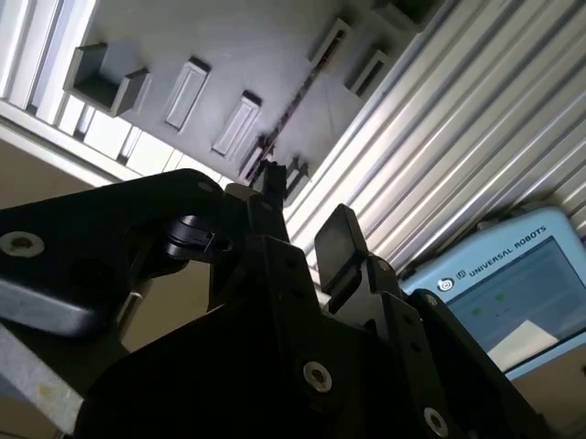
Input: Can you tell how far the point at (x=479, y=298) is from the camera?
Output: 37.7 cm
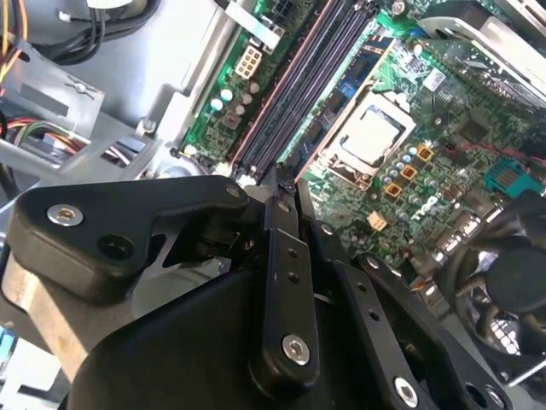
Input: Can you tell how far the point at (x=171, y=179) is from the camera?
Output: 9.9 cm
